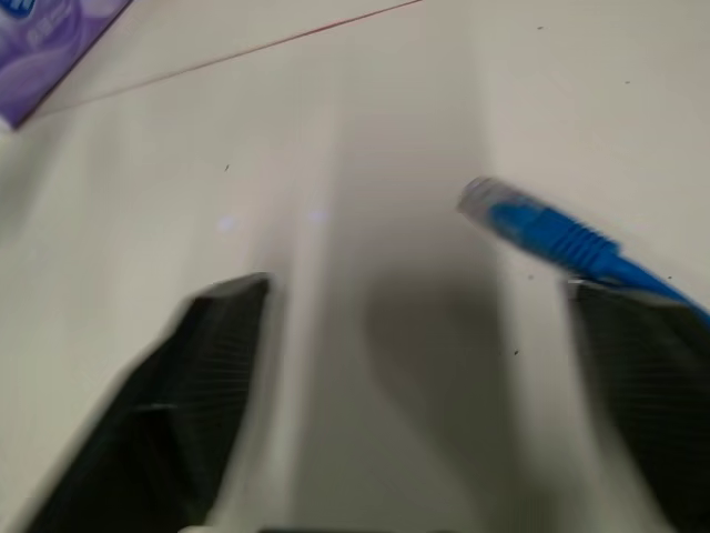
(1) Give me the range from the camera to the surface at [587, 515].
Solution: 3.0 in
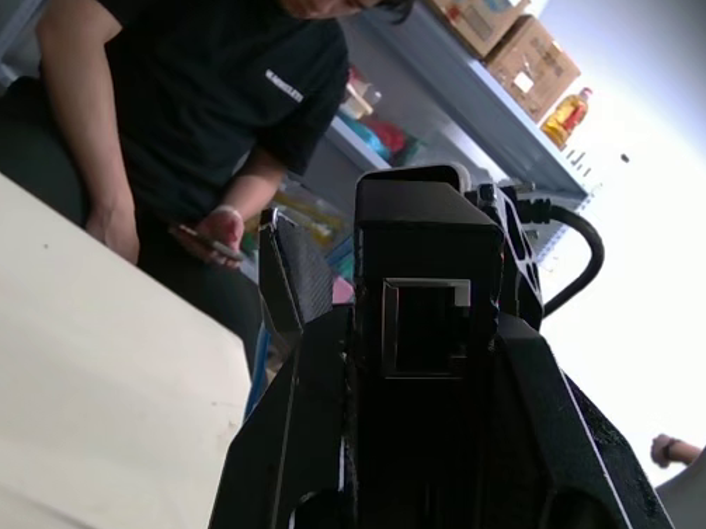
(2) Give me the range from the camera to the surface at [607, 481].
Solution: 2.3 in
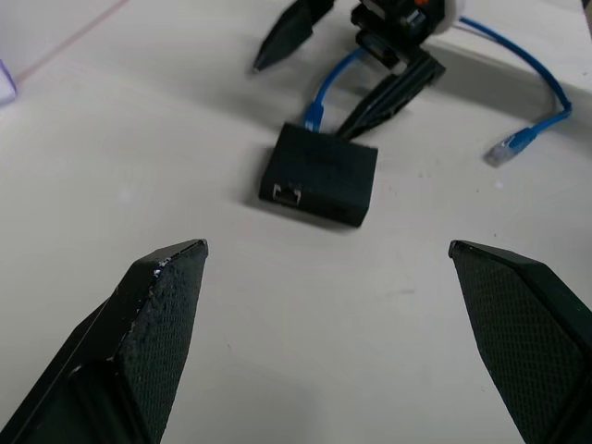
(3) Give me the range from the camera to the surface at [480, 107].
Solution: 10.2 in
